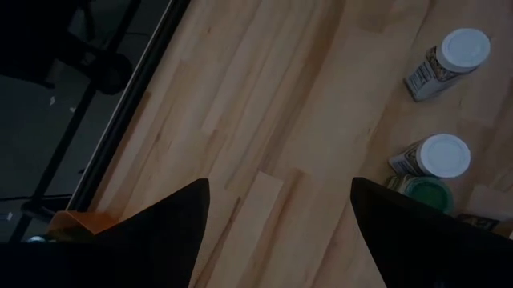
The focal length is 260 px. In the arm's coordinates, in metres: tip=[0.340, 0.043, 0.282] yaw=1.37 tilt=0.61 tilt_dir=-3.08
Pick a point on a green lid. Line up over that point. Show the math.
Green lid: pixel (425, 192)
Going straight down, the gripper lands at: (300, 205)
Error right in the picture: about 0.127 m
Error up in the picture: about 0.008 m
Picture right, in the arm's axes = (cos(yaw), sin(yaw)) = (cos(1.37), sin(1.37)) = (0.199, 0.980)
Picture up, in the arm's axes = (-sin(yaw), cos(yaw)) = (-0.980, 0.199)
Move = error right * picture right + error up * picture up = 0.127 * (0.199, 0.980) + 0.008 * (-0.980, 0.199) = (0.017, 0.126) m
Goal = tip + move = (0.340, 0.043) + (0.017, 0.126) = (0.357, 0.169) m
Length of the move = sqrt(0.017^2 + 0.126^2) = 0.127 m
Already lined up (within 0.02 m)? 0.127 >= 0.02, so no
